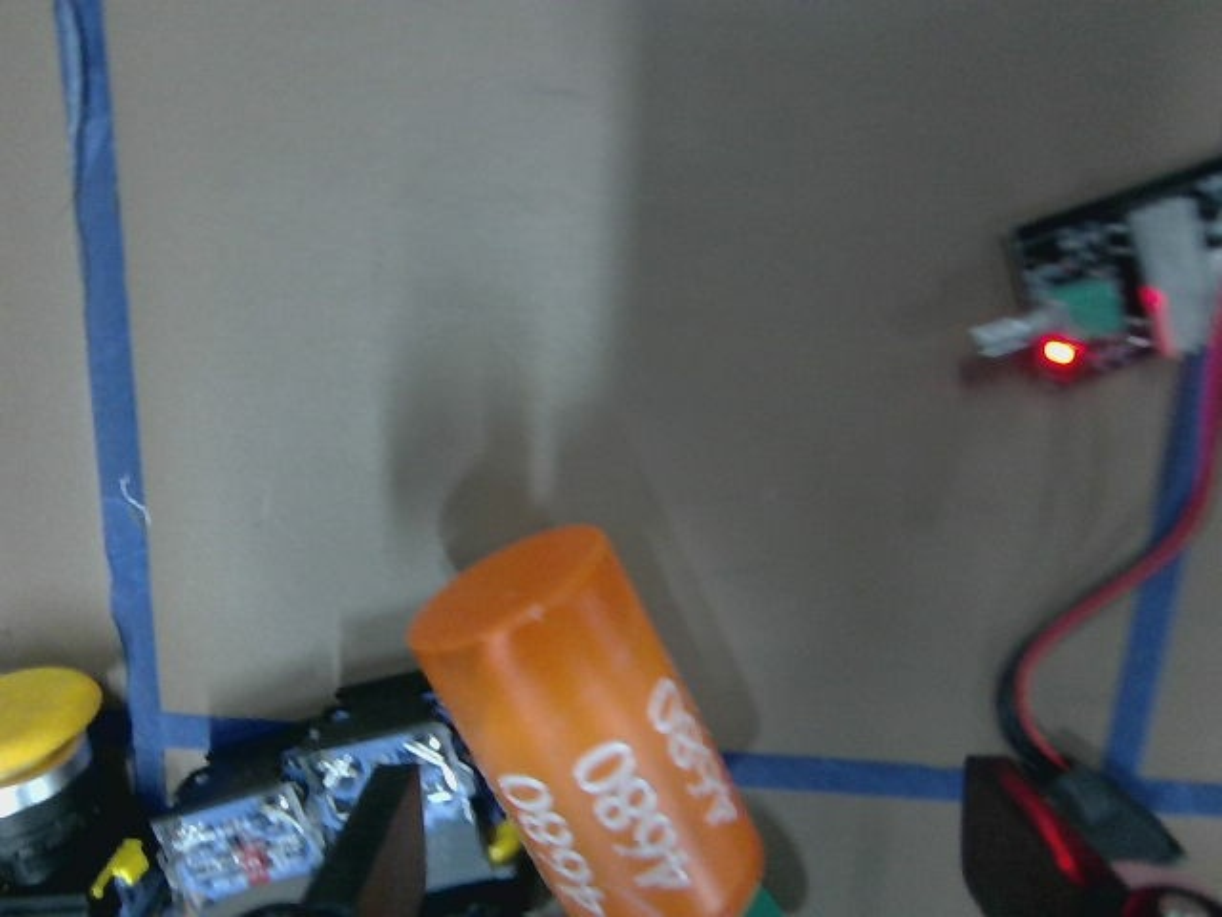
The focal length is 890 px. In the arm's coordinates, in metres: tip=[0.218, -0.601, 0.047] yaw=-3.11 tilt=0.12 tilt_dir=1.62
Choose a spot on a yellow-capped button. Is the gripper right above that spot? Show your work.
Yellow-capped button: at (48, 705)
Spot straight below the gripper: (679, 736)
Offset right in the picture ≈ -0.140 m
Offset up in the picture ≈ -0.003 m
Picture right, in the arm's axes = (cos(yaw), sin(yaw)) = (cos(-3.11), sin(-3.11)) = (-1.000, -0.032)
Picture up, in the arm's axes = (-sin(yaw), cos(yaw)) = (0.032, -1.000)
Move = offset right × picture right + offset up × picture up = -0.140 × (-1.000, -0.032) + (-0.003) × (0.032, -1.000) = (0.140, 0.007) m
Goal = tip + move = (0.218, -0.601) + (0.140, 0.007) = (0.358, -0.594) m
Distance to move = √(0.140² + 0.007²) = 0.140 m
Lined up (within 0.02 m)? 0.140 ≥ 0.02, so no
